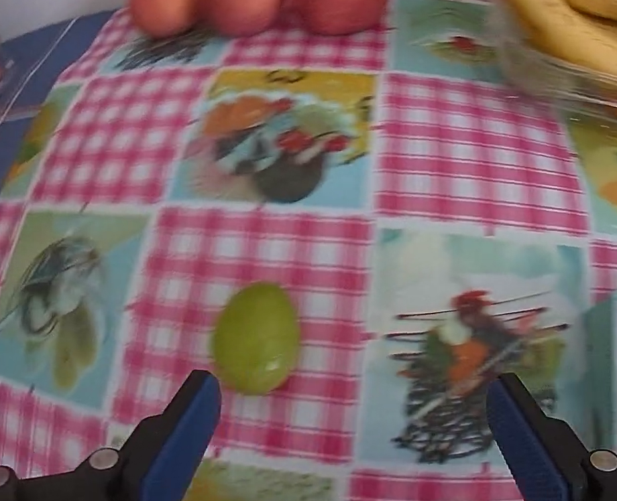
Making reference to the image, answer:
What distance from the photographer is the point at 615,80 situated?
17.7 centimetres

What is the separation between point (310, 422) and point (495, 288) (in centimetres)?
11.0

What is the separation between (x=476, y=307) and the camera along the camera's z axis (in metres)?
0.187

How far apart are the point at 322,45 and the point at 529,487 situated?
304 millimetres

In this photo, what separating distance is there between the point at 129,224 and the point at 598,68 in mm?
294

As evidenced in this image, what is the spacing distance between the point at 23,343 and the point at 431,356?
235mm

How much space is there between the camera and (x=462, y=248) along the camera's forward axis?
0.650ft

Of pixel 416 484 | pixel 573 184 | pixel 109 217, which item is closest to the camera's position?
pixel 416 484

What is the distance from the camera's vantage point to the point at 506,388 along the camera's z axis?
3.66 inches

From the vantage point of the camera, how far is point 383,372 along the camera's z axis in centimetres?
18.0

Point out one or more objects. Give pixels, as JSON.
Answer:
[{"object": "clear container", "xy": [611, 94]}]

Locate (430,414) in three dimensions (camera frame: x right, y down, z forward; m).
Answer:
(0.054, 0.074, 0.169)

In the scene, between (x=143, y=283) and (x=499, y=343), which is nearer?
(x=499, y=343)

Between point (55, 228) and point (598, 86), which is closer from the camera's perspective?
point (598, 86)

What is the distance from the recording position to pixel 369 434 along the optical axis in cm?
16.8

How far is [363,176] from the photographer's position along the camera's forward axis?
0.727 feet

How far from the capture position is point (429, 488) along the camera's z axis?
0.154 metres

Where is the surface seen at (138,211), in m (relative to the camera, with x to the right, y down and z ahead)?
(-0.102, -0.023, 0.231)
